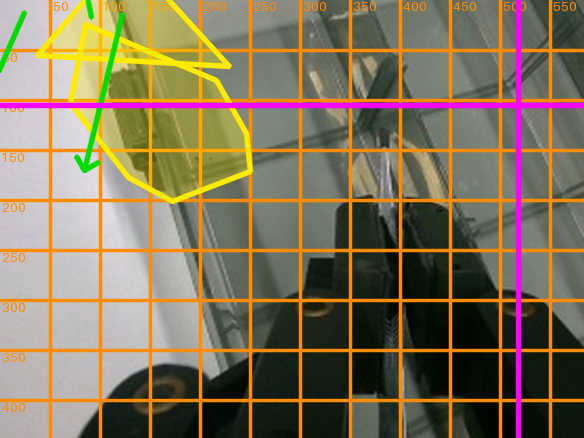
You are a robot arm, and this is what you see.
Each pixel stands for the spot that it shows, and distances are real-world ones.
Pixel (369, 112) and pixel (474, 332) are 9.3 cm apart.
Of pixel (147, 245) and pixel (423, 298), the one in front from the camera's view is pixel (423, 298).
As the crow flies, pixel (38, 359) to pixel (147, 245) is 4.1 cm.
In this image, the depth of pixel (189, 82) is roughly 15.9 cm.
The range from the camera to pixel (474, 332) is 7.0 cm.
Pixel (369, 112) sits 14.6 cm from the camera.
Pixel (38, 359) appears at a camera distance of 13.6 cm.
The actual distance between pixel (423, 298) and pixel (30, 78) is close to 14.5 cm.
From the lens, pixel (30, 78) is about 15.6 cm away.
